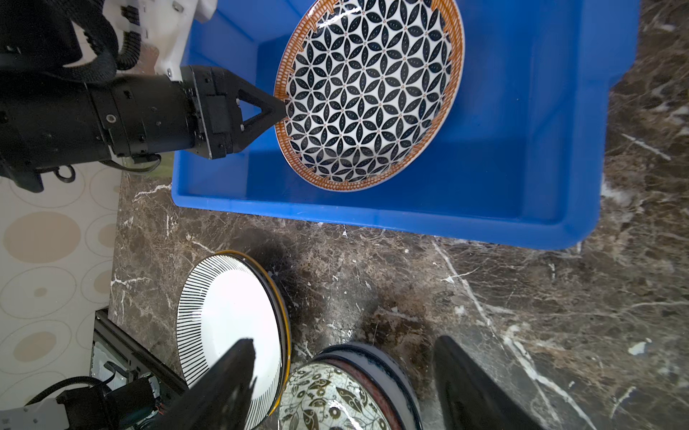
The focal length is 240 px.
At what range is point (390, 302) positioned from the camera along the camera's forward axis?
0.253 m

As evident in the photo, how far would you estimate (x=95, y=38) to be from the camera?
14.4 cm

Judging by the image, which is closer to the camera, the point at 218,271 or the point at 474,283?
the point at 474,283

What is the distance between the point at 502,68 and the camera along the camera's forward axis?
209mm

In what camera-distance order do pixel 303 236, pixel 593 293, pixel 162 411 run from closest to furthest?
pixel 593 293, pixel 303 236, pixel 162 411

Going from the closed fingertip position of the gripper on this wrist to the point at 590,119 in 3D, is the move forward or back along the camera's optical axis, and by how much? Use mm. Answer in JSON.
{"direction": "forward", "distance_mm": 18}

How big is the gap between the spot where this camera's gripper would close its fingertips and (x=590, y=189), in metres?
0.131

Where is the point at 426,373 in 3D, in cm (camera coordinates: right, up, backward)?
(7.9, -14.6, -23.3)

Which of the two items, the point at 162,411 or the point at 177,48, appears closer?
the point at 177,48

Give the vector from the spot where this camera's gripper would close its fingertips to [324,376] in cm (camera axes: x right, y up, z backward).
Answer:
(-1.8, -9.5, -13.3)

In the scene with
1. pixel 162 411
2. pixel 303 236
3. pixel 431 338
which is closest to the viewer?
pixel 431 338

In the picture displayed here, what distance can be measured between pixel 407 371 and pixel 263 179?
280 millimetres

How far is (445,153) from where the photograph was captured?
0.229 m

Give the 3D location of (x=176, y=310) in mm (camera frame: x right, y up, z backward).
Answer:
(-310, -167, -442)

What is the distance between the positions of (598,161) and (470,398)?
4.58 inches

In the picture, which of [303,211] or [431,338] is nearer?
[303,211]

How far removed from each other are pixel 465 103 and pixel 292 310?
0.295 metres

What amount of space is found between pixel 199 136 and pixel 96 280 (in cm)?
66.5

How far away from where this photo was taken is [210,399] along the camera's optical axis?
65 millimetres

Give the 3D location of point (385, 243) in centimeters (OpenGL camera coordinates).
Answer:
(4.3, -3.0, -25.7)

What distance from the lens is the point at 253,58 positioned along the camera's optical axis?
349 mm

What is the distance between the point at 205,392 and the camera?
66 mm

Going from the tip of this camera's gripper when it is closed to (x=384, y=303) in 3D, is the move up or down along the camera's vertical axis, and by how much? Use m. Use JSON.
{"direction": "down", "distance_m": 0.040}

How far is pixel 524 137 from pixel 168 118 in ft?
0.944

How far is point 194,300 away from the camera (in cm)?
35.8

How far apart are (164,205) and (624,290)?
63.5 centimetres

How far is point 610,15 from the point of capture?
0.363 ft
